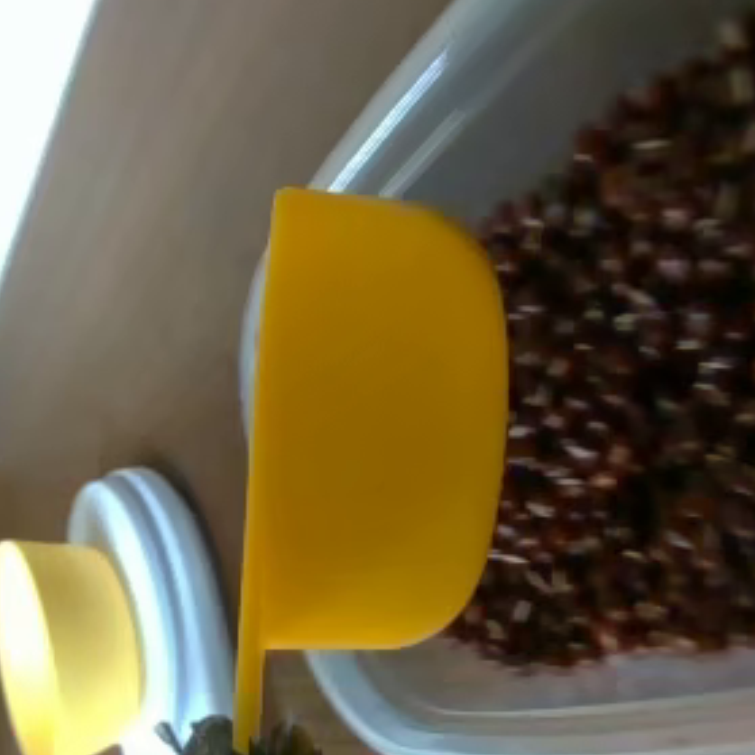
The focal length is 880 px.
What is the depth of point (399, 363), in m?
0.101
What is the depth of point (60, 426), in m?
0.657
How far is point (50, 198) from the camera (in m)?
0.619
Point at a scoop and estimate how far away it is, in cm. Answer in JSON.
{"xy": [382, 393], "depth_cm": 10.0}
